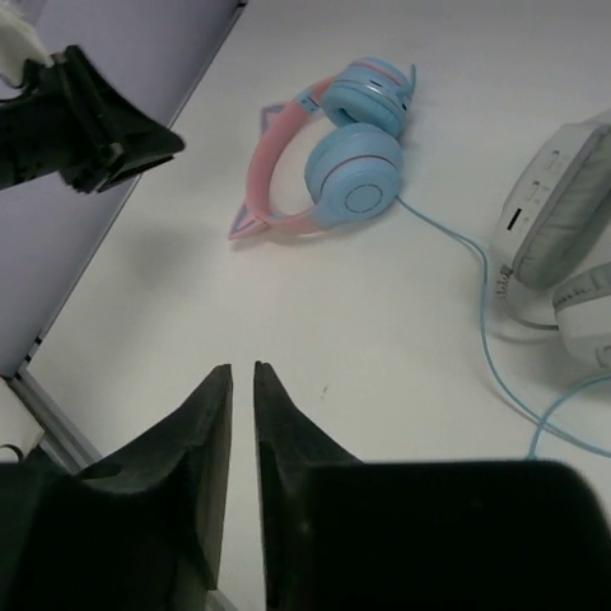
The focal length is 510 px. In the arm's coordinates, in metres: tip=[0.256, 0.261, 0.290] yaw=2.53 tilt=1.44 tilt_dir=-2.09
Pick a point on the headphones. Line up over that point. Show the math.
Headphones: at (341, 166)
Going straight down, the gripper lands at: (466, 503)
Offset right in the picture ≈ -0.027 m
Offset up in the picture ≈ 0.257 m
Picture right, in the arm's axes = (cos(yaw), sin(yaw)) = (cos(2.53), sin(2.53)) = (-0.819, 0.574)
Picture up, in the arm's axes = (-sin(yaw), cos(yaw)) = (-0.574, -0.819)
Move = offset right × picture right + offset up × picture up = -0.027 × (-0.819, 0.574) + 0.257 × (-0.574, -0.819) = (-0.125, -0.226) m
New position = tip + move = (0.256, 0.261) + (-0.125, -0.226) = (0.131, 0.035) m
Distance to move = √((-0.125)² + (-0.226)²) = 0.258 m
Already lined up (within 0.02 m)? 0.258 ≥ 0.02, so no
